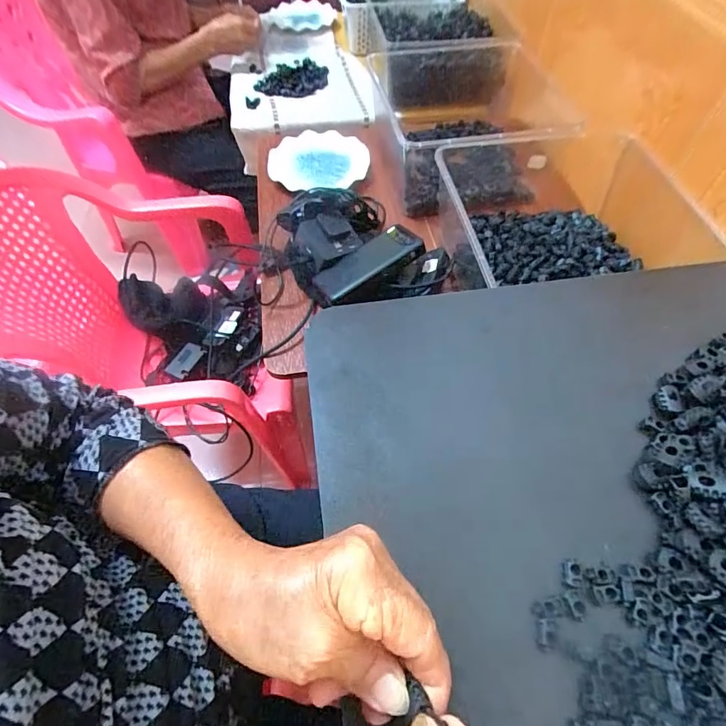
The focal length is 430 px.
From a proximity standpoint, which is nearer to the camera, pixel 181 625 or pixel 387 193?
pixel 181 625

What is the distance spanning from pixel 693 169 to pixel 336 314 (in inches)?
21.56

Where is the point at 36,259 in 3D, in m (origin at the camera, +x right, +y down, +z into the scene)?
(-0.543, -0.172, 0.709)

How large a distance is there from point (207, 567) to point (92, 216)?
1.531 meters

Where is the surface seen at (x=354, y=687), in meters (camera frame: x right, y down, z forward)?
(-0.004, 0.143, 0.188)

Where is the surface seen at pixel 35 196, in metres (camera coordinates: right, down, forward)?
(-0.531, -0.270, 0.690)

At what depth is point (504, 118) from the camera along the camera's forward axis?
1009mm

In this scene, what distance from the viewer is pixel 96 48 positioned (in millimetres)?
923

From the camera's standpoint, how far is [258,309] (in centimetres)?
91.2

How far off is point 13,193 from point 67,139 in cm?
62.1

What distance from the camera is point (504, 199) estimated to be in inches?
29.82

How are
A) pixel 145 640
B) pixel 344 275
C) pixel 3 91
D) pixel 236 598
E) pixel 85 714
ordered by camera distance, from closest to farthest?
pixel 236 598 → pixel 85 714 → pixel 145 640 → pixel 344 275 → pixel 3 91

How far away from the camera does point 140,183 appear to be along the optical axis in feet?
3.840

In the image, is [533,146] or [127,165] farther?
[127,165]

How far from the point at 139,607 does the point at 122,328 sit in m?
0.698

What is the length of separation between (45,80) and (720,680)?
1.735 metres

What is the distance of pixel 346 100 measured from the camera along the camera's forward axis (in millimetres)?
1028

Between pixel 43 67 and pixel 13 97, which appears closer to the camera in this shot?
pixel 13 97

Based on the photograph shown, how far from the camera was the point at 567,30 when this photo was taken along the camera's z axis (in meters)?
0.772

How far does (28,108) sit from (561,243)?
50.53 inches

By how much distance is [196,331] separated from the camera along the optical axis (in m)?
0.802

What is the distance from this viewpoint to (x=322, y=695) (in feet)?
0.628

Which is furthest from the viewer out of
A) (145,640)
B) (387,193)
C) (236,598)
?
(387,193)
